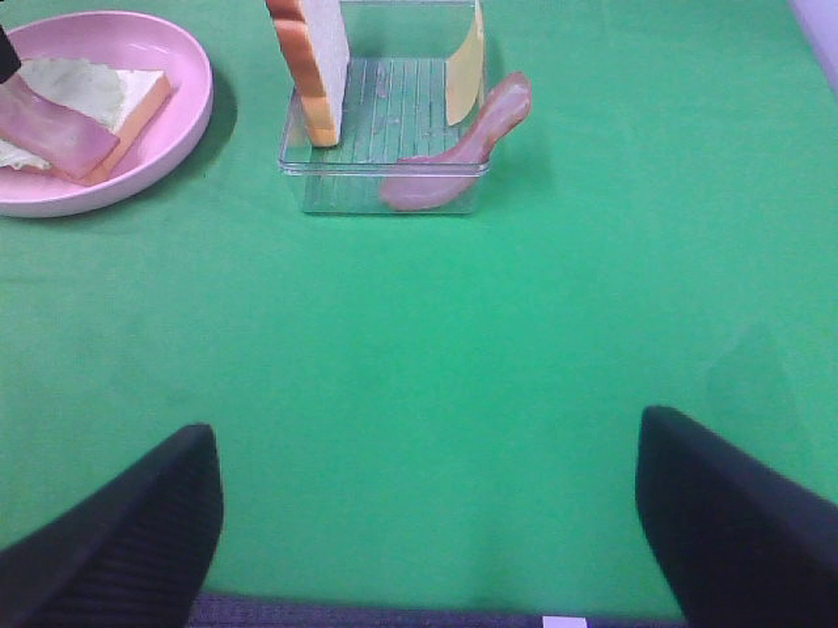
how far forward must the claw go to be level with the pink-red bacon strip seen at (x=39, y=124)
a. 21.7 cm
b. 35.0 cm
b
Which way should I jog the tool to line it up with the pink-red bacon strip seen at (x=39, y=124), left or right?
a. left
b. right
a
